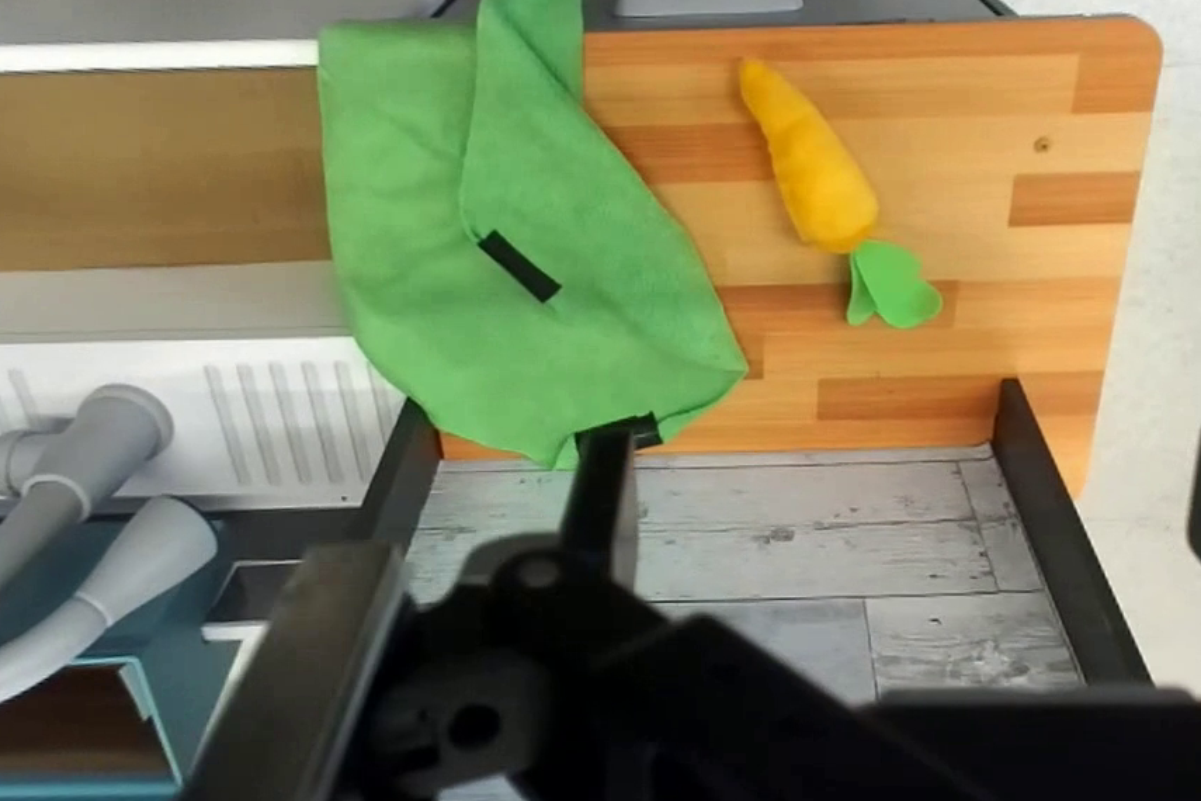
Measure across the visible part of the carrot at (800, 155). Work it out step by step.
Actual span ≈ 16.5 cm
Edges: (744, 62), (906, 328)
Span in pixels = √((906 − 744)² + (328 − 62)²) = 311 px
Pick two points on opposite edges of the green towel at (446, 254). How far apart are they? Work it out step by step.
Actual span ≈ 17.8 cm
Edges: (342, 297), (640, 175)
Span in pixels = √((640 − 342)² + (297 − 175)²) = 322 px
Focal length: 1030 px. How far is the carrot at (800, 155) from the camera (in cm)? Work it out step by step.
Depth = focal length × actual span / span in pixels = 1030 × 16.5 / 311 = 54.6 cm
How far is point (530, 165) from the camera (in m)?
0.514
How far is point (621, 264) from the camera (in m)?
0.543
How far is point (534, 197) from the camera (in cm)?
52.2
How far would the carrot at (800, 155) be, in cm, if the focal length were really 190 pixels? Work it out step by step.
Depth = focal length × actual span / span in pixels = 190 × 16.5 / 311 = 10.1 cm
